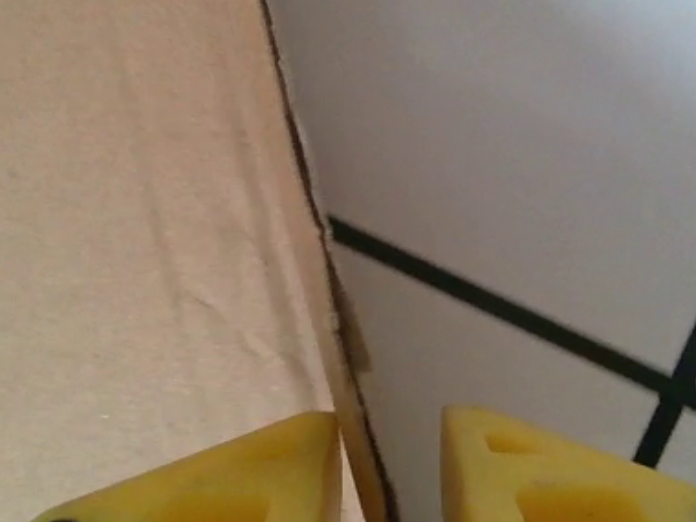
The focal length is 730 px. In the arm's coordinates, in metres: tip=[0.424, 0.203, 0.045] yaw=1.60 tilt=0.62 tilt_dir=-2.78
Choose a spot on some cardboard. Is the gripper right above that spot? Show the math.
Cardboard: at (61, 277)
Going straight down, the gripper lands at: (432, 402)
Gap right in the picture ≈ -0.073 m
Gap up in the picture ≈ 0.022 m
Picture right, in the arm's axes = (cos(yaw), sin(yaw)) = (cos(1.60), sin(1.60)) = (-0.029, 1.000)
Picture up, in the arm's axes = (-sin(yaw), cos(yaw)) = (-1.000, -0.029)
Move = gap right × picture right + gap up × picture up = -0.073 × (-0.029, 1.000) + 0.022 × (-1.000, -0.029) = (-0.020, -0.074) m
Target = tip + move = (0.424, 0.203) + (-0.020, -0.074) = (0.404, 0.129) m
Distance to move = √((-0.020)² + (-0.074)²) = 0.077 m
Lined up (within 0.02 m)? 0.077 ≥ 0.02, so no
